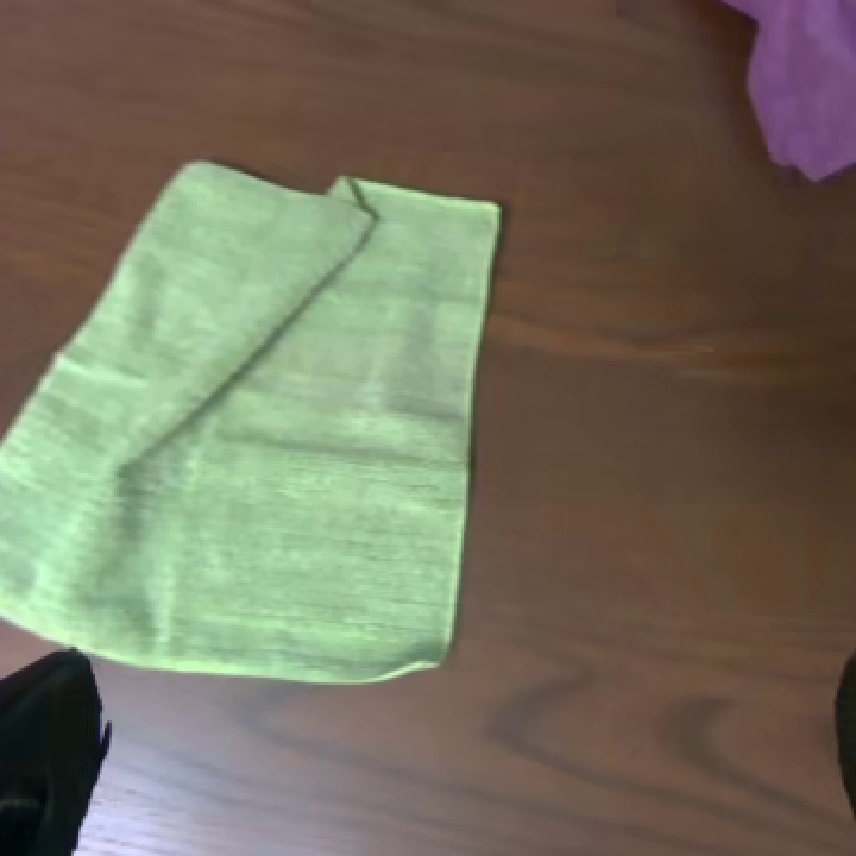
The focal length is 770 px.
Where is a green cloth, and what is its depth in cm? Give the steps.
Location: (203, 524)
Endpoints: (184, 668), (240, 175)
Apparent size = sqrt((240 - 184)^2 + (668 - 175)^2) = 496 px
Physical size: about 29.7 cm
Depth = focal length * physical size / apparent size = 770 * 29.7 / 496 = 46.1 cm
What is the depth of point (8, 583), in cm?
41.1
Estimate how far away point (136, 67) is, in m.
0.508
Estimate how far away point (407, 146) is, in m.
0.494
